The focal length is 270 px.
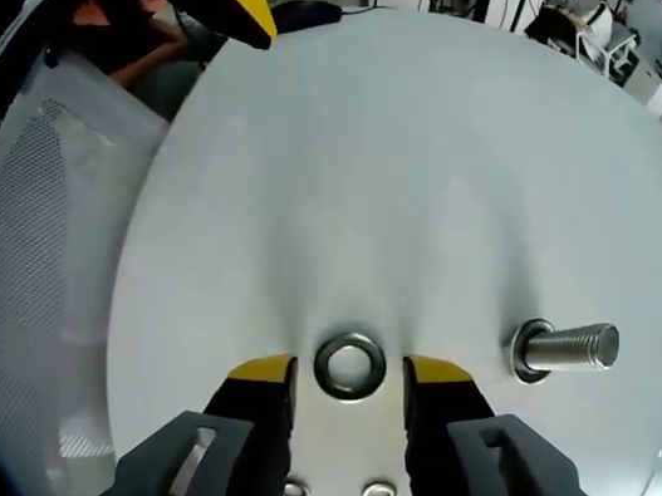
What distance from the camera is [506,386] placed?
107 millimetres

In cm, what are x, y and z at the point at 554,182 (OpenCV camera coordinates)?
(17.3, -4.9, 14.8)

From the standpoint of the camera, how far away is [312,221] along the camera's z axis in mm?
151

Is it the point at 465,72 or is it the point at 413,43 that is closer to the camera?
the point at 465,72

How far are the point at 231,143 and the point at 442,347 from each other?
7.65 inches

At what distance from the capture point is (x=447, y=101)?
0.181m

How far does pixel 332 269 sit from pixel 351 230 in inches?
0.96

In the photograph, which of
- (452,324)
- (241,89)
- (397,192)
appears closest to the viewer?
(452,324)

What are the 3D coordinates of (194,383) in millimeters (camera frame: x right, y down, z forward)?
(-78, 78, 123)

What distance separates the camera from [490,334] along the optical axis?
119 mm

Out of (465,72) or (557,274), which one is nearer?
(557,274)

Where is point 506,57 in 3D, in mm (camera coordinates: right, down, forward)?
(221, -241, 215)

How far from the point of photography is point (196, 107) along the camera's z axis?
0.681 feet

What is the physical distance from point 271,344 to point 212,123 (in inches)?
7.17

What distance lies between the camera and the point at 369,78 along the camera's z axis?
0.197 m

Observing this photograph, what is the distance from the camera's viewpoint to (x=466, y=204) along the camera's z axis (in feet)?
0.481

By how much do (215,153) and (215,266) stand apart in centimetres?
9.0

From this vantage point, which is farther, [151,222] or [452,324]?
[151,222]

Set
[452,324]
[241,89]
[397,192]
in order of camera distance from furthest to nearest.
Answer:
[241,89] → [397,192] → [452,324]

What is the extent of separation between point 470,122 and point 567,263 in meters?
0.128

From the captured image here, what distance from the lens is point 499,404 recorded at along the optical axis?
104mm

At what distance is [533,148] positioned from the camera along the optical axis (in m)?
0.160

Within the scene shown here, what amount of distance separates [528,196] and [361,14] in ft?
1.078
